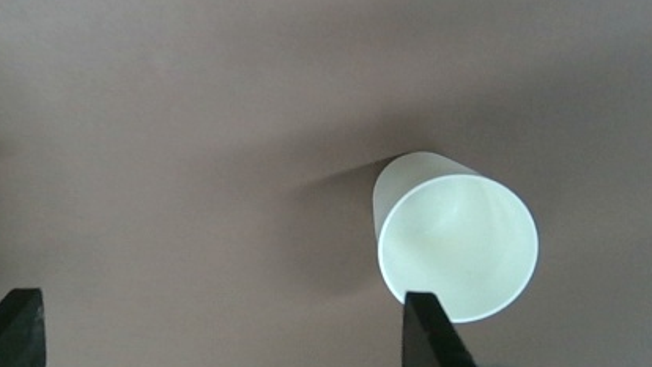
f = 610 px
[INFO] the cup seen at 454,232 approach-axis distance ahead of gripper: 19.9 cm
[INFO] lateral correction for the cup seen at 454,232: Right
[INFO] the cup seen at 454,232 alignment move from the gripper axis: Right 12.6 cm; down 3.9 cm
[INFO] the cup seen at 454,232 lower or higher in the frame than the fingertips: Higher
